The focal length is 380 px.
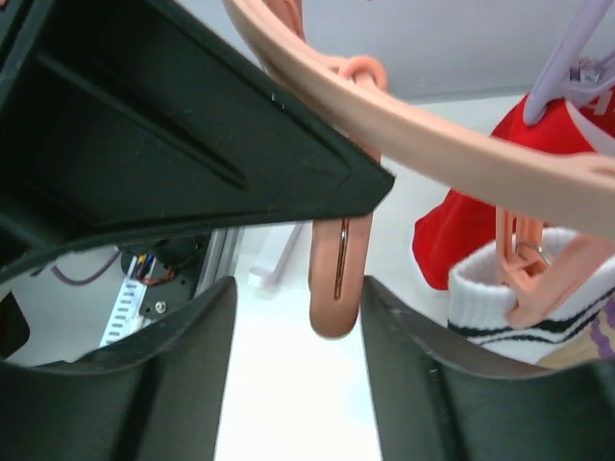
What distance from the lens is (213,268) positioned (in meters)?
0.51

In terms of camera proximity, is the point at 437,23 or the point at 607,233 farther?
the point at 437,23

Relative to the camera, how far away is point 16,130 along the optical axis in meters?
0.08

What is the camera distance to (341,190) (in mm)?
89

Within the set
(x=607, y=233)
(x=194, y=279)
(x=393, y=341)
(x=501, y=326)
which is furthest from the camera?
(x=194, y=279)

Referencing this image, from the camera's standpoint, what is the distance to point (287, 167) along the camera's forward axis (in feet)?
0.28

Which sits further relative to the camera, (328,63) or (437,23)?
(437,23)

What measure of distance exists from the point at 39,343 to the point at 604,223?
0.64 meters

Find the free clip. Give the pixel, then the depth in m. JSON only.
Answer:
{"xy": [338, 279], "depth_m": 0.103}

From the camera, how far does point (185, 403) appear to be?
8.6 centimetres

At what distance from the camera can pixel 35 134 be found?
8.1 cm

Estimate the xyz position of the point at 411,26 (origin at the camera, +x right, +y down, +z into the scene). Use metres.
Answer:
(0.141, -0.281, 0.505)

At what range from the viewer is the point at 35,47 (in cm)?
6.7

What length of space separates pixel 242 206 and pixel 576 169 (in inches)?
2.67

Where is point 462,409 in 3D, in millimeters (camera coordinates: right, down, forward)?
(23, 26, 55)

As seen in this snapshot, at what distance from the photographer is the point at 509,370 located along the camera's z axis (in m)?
0.06

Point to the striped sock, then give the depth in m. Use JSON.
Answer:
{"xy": [500, 307], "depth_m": 0.141}

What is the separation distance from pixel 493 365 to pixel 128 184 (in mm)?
86

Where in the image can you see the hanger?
(432, 134)

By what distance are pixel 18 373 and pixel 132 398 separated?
0.89 inches
